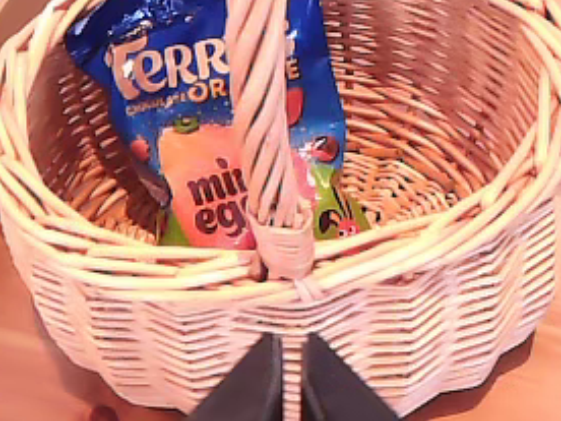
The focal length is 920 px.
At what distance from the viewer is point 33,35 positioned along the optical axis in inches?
13.69

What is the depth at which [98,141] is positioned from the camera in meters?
0.398

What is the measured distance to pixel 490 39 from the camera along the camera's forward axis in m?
0.355

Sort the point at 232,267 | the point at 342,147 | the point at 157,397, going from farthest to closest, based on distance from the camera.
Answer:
the point at 342,147 → the point at 157,397 → the point at 232,267

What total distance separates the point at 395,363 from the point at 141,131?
139mm

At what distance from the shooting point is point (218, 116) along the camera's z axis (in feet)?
1.222

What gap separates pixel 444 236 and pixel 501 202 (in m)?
0.022

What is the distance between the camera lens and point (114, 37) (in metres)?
0.359

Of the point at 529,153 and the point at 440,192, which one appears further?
the point at 440,192

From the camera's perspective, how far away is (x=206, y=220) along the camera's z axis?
0.366 meters

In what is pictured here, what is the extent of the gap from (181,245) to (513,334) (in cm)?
13.2

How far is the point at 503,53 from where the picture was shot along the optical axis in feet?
1.144

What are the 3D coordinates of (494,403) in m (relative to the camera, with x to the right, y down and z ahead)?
(0.084, 0.075, 0.364)

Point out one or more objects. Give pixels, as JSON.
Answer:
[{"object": "woven basket", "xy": [507, 165]}]

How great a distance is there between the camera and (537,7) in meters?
0.331

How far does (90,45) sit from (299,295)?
15.2cm

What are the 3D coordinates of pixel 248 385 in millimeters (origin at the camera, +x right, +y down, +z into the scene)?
(-4, 21, 112)
